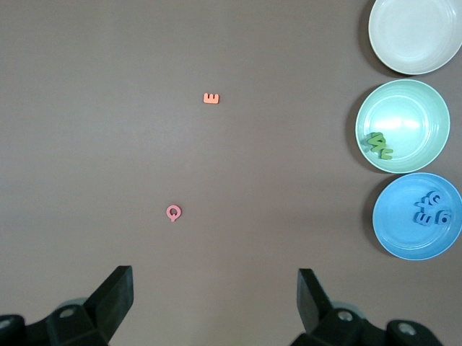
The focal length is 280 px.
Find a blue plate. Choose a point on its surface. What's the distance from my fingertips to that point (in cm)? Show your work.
Where the fingertips would meet: pixel (215, 281), depth ≈ 16.4 cm
Blue plate: pixel (417, 209), depth ≈ 62.3 cm
Ahead = object depth - fingertip depth = 62.3 - 16.4 = 45.9 cm
Right of the fingertips ≈ 42.4 cm
Down from the fingertips ≈ 1.3 cm
Total distance = sqrt(ahead^2 + right^2 + down^2) = sqrt(45.9^2 + 42.4^2 + 1.3^2) = 62.5 cm
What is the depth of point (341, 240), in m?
0.642
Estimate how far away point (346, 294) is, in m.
0.655
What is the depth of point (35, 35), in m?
0.614
